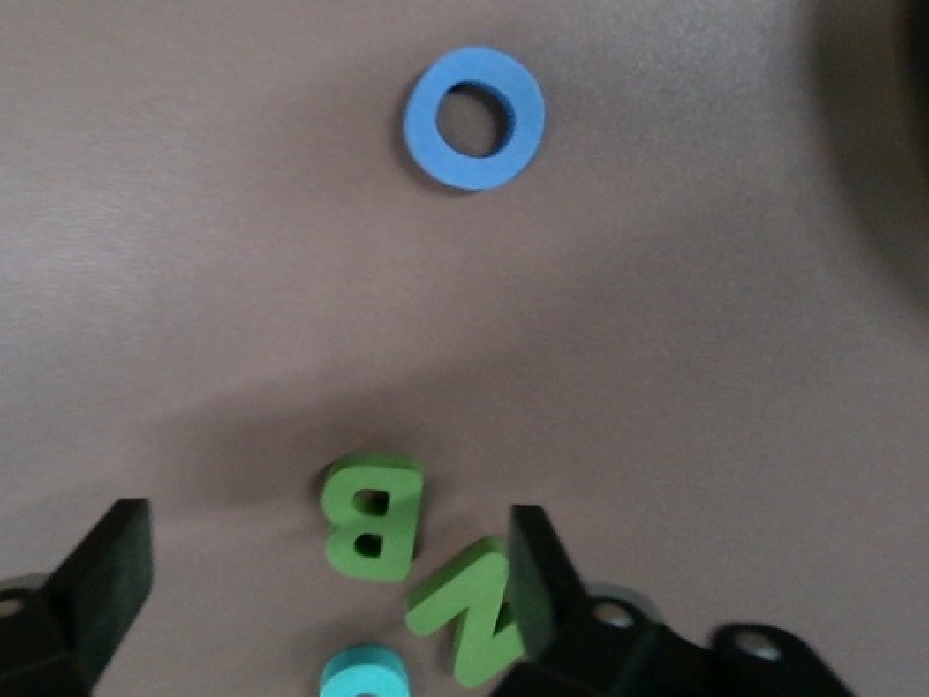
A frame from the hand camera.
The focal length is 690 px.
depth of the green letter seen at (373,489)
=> I'd estimate 17.5 cm.
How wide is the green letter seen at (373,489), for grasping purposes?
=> Just about 2.4 cm.
